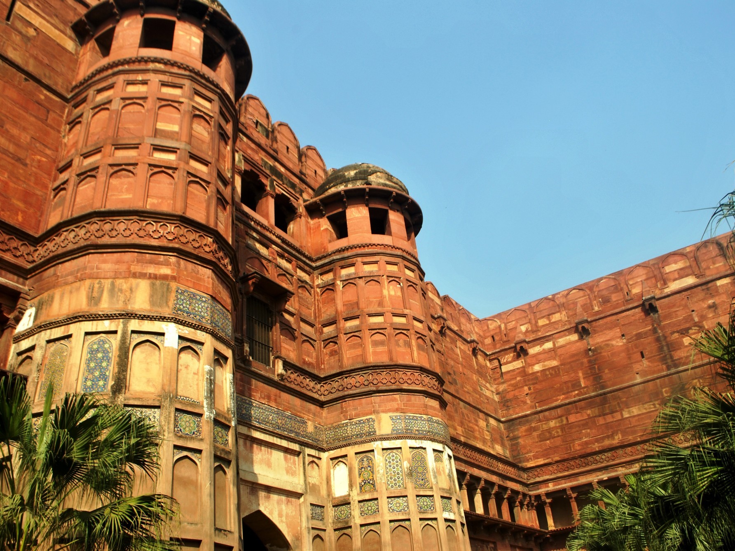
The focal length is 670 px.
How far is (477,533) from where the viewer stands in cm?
1939

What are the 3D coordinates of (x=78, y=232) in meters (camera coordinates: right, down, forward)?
(-4.46, -0.67, 10.30)

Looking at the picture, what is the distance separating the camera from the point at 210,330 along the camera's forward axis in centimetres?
1013

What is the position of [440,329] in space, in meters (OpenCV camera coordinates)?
(2.50, 1.84, 23.16)

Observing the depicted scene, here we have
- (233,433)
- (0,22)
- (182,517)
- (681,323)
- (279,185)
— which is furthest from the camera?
(681,323)

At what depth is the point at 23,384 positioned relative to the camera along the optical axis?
8497mm

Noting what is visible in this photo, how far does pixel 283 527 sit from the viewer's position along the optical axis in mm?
12780

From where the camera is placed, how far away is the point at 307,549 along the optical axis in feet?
42.7

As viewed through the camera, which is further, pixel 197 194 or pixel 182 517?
pixel 197 194

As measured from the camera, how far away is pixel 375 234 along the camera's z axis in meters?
17.5

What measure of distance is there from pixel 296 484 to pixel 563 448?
44.8 feet

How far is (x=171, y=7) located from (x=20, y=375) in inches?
322

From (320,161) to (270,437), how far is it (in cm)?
1004

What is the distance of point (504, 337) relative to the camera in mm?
27507

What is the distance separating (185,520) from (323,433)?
6.64 meters

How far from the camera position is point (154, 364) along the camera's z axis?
9.23 metres

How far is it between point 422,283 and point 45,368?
10830 mm

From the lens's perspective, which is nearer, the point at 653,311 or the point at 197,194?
the point at 197,194

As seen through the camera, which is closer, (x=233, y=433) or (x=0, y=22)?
(x=233, y=433)

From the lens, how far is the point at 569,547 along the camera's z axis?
50.9 ft

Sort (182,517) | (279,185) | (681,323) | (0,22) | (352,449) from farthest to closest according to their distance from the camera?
(681,323), (279,185), (352,449), (0,22), (182,517)

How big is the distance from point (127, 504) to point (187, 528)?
8.23 feet

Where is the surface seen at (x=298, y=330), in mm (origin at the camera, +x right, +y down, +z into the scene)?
(-1640, 1287, 15842)
